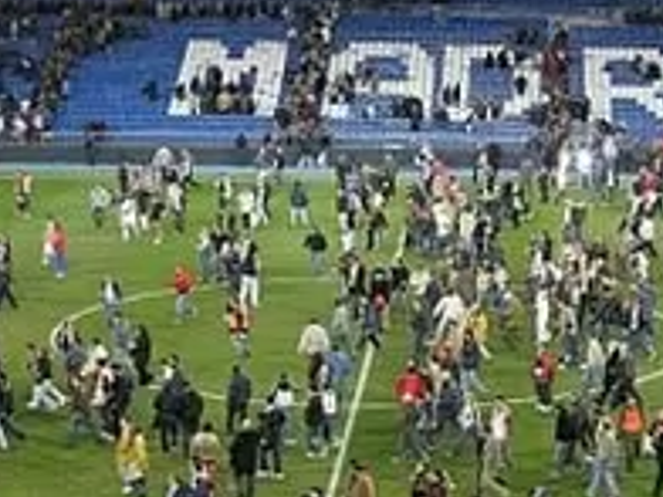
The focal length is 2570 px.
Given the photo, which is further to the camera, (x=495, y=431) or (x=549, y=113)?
(x=549, y=113)

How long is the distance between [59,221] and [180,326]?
1335 centimetres

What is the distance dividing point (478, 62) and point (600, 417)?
136ft

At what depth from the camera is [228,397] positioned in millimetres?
40427

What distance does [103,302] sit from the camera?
4861cm

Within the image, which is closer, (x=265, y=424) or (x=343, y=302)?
(x=265, y=424)

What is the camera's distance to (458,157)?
7016 centimetres

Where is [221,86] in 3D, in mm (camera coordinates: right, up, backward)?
(-3211, 4751, -76176)

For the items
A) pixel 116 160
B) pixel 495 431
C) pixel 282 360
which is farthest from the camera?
pixel 116 160

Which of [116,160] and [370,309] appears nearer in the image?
[370,309]

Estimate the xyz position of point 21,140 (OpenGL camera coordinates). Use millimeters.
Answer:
(-8597, 2994, -72489)

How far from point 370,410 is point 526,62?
3793cm

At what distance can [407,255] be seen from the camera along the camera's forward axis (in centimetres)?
5473

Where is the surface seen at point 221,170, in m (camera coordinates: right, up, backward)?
(-2.98, 2.11, -70.44)

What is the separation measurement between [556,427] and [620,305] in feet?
24.2

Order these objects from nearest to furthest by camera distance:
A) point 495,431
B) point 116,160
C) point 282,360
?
point 495,431
point 282,360
point 116,160

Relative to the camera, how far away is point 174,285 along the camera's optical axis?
171 feet

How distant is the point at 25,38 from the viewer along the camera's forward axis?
3172 inches

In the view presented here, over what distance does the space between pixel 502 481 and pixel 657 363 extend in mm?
8943

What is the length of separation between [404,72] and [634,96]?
23.0 ft

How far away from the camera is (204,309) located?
4997 centimetres

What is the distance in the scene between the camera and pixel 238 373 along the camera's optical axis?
128ft

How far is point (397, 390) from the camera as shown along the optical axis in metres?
42.5
